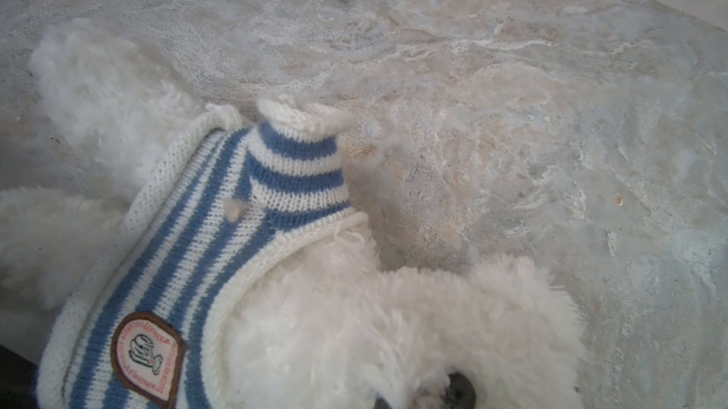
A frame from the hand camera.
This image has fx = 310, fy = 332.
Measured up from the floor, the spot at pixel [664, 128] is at 0.000 metres.
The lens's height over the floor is 0.223 metres.
